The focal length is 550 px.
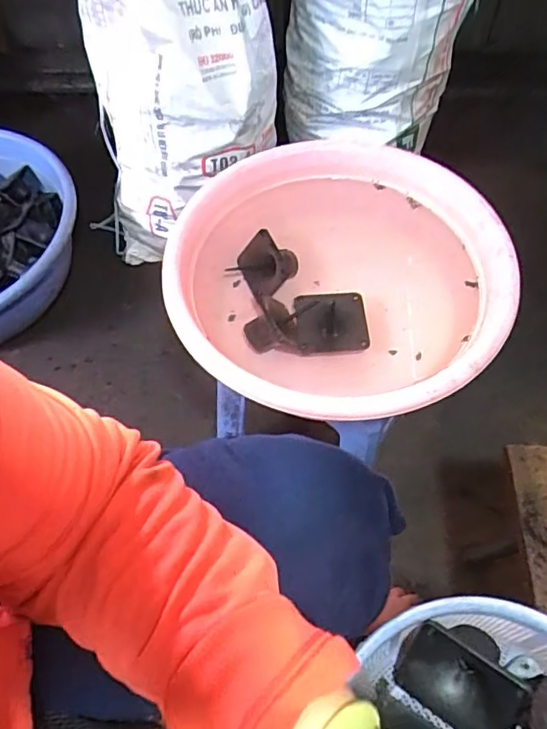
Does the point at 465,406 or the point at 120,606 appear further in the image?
the point at 465,406

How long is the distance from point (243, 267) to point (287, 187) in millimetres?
146

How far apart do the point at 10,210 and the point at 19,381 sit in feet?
4.174

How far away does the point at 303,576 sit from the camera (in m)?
0.357

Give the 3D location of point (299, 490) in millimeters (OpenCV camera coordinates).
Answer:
(17, 84, 366)

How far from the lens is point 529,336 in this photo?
4.725 feet

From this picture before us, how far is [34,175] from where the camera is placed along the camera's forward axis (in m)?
1.397

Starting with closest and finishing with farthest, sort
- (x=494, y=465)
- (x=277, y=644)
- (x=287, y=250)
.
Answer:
(x=277, y=644) < (x=287, y=250) < (x=494, y=465)

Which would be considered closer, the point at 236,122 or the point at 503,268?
the point at 503,268

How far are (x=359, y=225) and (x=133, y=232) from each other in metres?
0.773

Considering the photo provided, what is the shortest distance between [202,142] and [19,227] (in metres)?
0.475

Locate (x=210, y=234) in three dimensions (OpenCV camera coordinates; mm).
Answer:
(-87, -179, 757)

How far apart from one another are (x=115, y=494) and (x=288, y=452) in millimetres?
126

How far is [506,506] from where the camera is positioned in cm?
102.5

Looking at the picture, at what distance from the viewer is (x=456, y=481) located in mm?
1098

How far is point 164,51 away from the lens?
41.94 inches

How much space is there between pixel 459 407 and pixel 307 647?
50.64 inches

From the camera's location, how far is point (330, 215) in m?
0.812

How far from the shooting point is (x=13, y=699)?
0.267 m

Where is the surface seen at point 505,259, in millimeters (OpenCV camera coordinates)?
(293, -133, 696)

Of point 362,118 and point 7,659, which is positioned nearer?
point 7,659

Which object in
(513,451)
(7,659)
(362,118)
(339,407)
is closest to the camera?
(7,659)

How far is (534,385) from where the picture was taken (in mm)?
1394
